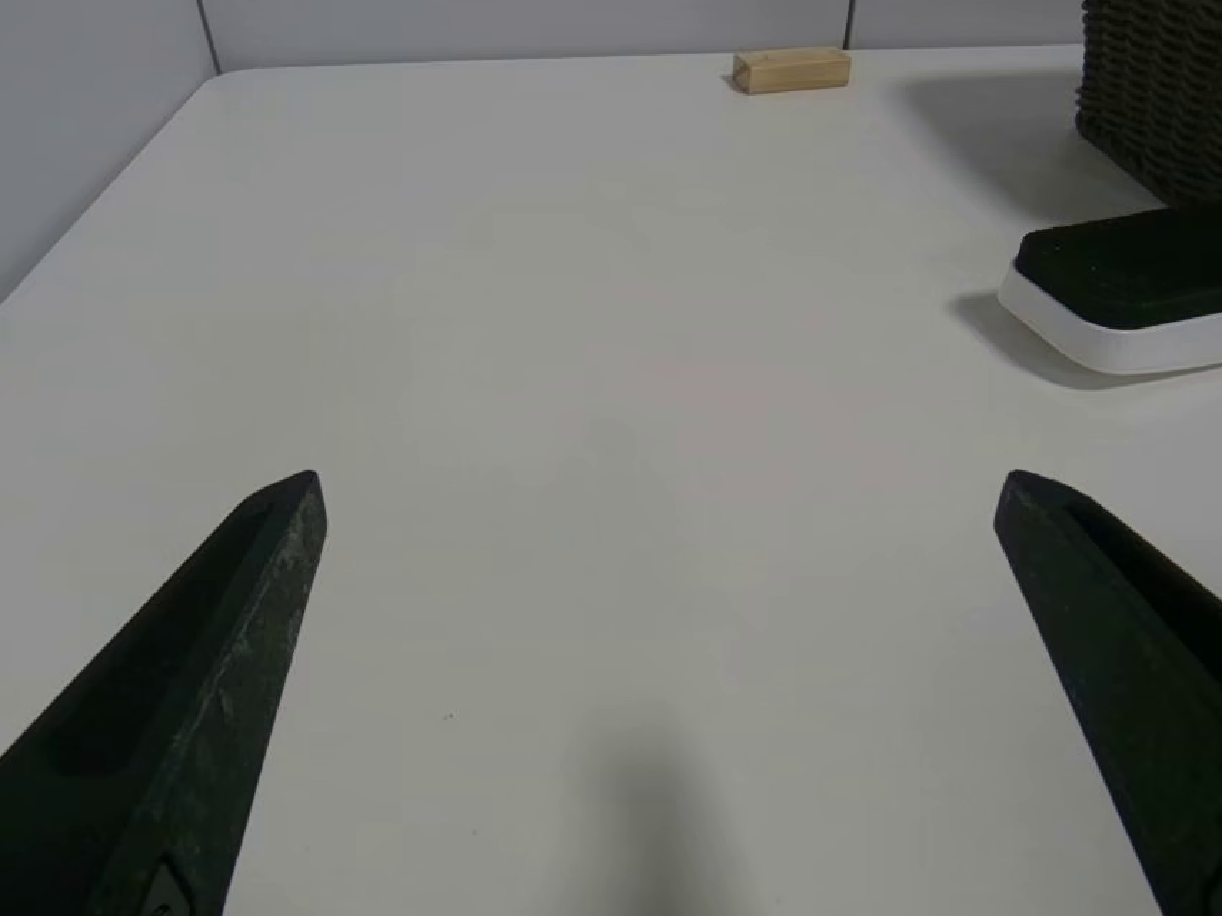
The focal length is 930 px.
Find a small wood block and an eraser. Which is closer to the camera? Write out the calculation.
Small wood block: pixel (791, 67), depth ≈ 51.4 cm
Eraser: pixel (1206, 279), depth ≈ 30.3 cm
Comparison: 30.3 < 51.4
Closer: eraser
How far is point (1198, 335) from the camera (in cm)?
30.5
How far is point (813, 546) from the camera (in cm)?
27.1
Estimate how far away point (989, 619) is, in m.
0.250
